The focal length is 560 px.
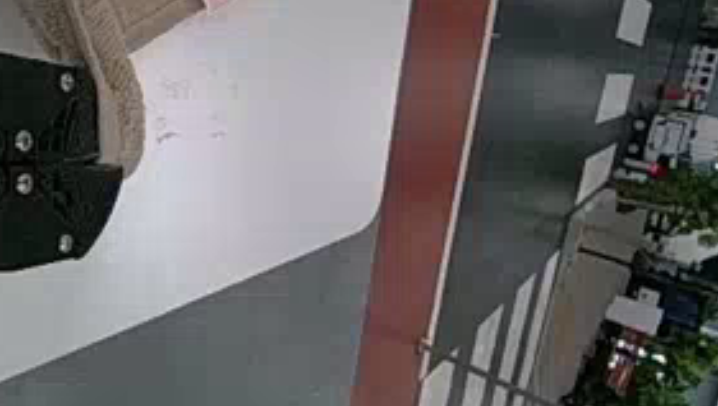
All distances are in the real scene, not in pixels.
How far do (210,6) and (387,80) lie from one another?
0.27m

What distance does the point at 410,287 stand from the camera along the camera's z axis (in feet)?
9.94

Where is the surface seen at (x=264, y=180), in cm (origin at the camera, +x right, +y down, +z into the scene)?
(-8.2, -2.0, 47.0)

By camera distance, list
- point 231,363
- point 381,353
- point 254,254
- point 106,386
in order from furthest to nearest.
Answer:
point 381,353, point 231,363, point 106,386, point 254,254

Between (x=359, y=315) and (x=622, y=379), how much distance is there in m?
9.72

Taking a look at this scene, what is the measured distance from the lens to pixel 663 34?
8909 millimetres

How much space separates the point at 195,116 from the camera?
386 millimetres

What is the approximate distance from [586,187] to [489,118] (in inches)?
157.04

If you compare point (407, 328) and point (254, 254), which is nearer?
point (254, 254)

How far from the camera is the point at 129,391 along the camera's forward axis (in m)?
1.50

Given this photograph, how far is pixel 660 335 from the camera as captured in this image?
40.617 feet

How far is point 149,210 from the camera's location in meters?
0.38

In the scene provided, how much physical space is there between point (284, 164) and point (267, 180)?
0.081ft

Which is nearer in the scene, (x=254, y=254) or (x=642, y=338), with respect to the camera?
(x=254, y=254)

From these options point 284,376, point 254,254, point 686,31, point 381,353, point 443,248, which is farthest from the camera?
point 686,31

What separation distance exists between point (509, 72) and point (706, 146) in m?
12.04

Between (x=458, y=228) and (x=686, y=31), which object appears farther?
(x=686, y=31)

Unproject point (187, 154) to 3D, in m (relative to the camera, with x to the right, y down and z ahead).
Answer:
(-0.124, -0.035, 0.390)

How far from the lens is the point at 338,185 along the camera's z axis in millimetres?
571

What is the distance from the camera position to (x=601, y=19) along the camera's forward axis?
5.23m

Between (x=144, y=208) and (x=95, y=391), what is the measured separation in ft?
4.11

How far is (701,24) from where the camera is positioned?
1272.4cm

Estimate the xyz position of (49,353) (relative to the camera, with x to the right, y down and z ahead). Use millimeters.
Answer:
(-196, 96, 340)
